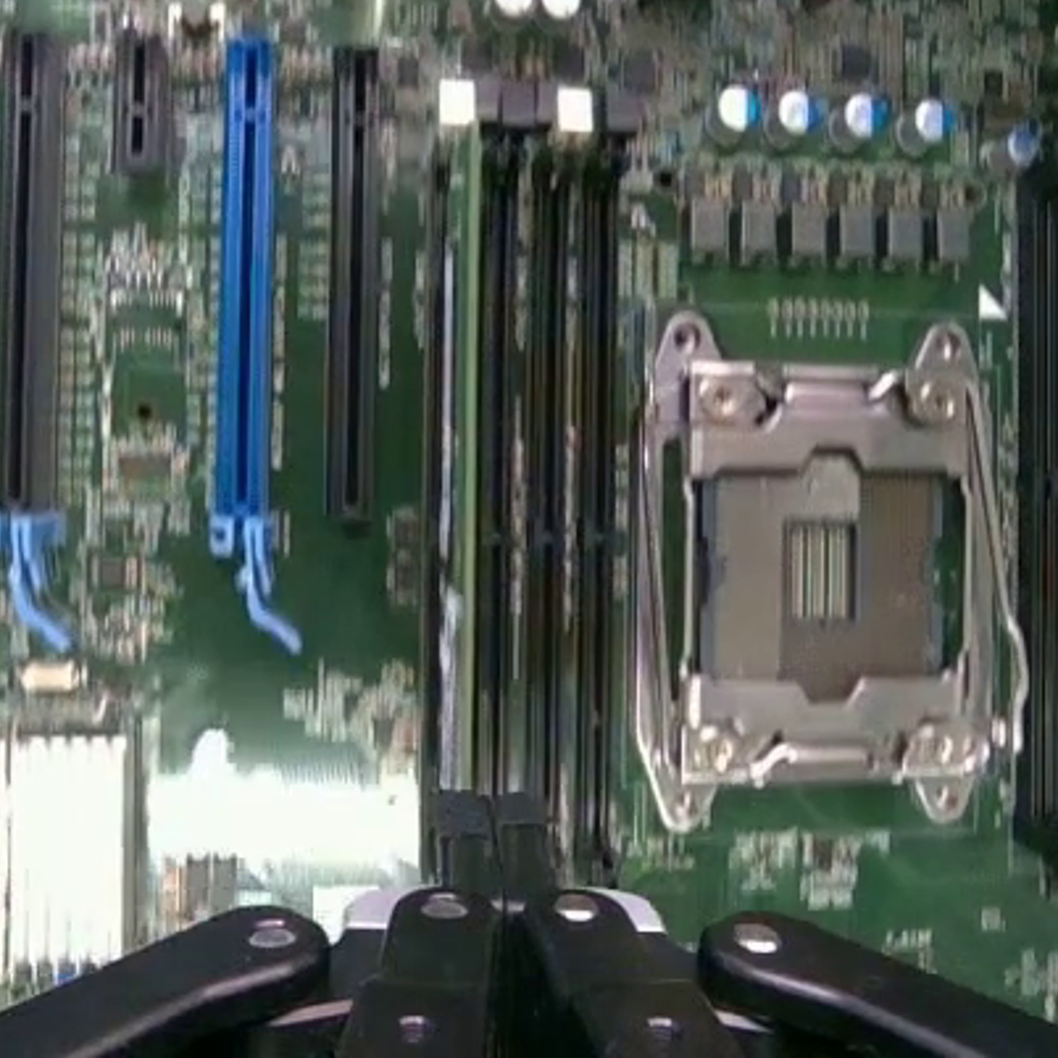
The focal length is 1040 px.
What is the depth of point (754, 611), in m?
0.209
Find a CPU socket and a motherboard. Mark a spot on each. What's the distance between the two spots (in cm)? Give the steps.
CPU socket: pixel (827, 635), depth ≈ 21.0 cm
Motherboard: pixel (554, 301), depth ≈ 20.6 cm
Difference across the image ≈ 8.8 cm
Depth difference = 21.0 − 20.6 = 0.4 cm
Distance = √(difference across the image² + depth difference²) = √(8.8² + 0.4²) = 8.8 cm
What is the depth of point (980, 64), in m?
0.219
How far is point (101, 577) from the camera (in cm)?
19.9
